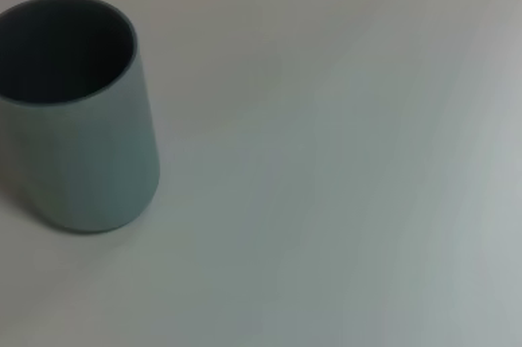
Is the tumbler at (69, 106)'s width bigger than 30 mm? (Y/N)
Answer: Y
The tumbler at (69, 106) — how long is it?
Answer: The maximum extent of the tumbler at (69, 106) is roughly 108 mm.
